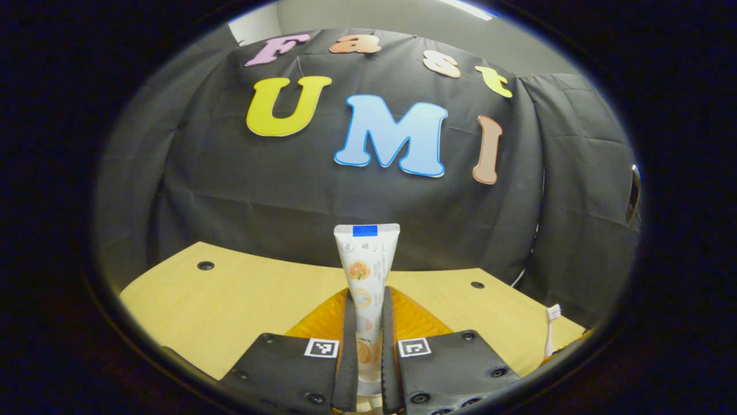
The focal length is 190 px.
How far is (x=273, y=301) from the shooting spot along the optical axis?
334 mm

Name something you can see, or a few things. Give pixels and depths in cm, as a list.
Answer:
- tube (365,271): 10.1 cm

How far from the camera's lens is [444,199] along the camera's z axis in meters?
0.610

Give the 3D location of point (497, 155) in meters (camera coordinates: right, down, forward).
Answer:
(0.569, -0.294, 0.622)

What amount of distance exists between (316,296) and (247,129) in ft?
2.032

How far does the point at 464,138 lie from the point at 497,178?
9.90 inches

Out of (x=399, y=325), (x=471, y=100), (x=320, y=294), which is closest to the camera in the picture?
(x=399, y=325)

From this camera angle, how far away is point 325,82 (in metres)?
0.455

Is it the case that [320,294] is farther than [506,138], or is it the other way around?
[506,138]

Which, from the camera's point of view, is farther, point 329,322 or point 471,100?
point 471,100

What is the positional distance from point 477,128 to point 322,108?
590mm

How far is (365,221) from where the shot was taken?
0.577 m

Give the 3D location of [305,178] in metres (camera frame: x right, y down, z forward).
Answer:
(-0.188, -0.125, 0.530)

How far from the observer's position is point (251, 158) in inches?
19.15

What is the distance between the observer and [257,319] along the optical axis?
0.860ft

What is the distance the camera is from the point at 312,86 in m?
0.451

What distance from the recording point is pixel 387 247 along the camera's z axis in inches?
4.06

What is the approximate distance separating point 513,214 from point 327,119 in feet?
2.693
